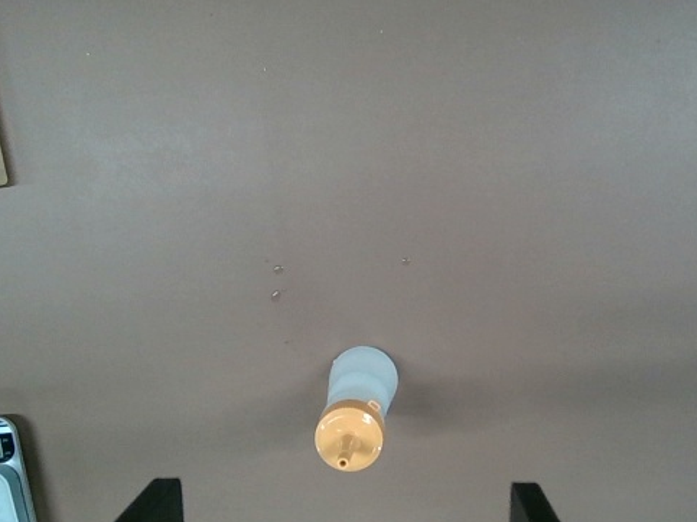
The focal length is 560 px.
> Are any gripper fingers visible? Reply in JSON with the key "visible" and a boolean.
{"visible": true}
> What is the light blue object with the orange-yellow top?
A bottle
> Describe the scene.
A plain grey surface is seen from a gripper's camera, with a light blue bottle that has an orange-yellow cap near the lower middle. Parts of other objects show at the left edge, including a pale device with a dark panel. Two dark gripper fingers poke in at the bottom, and a few small droplet-like spots dot the surface.
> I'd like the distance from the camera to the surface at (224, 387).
59.7 cm
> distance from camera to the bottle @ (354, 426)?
41.7 cm
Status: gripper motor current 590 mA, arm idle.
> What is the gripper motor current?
590 mA
